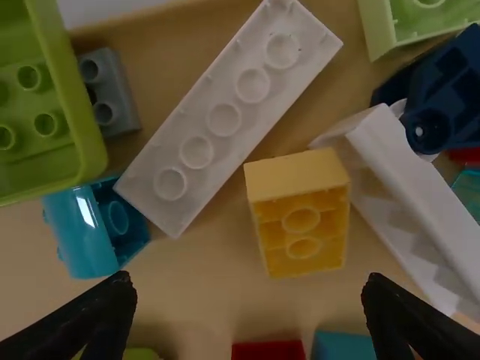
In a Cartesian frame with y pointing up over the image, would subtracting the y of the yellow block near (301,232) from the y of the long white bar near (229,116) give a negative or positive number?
positive
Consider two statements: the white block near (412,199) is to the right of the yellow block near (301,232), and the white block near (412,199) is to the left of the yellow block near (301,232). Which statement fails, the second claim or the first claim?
the second claim
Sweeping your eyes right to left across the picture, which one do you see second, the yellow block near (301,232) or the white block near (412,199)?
the yellow block
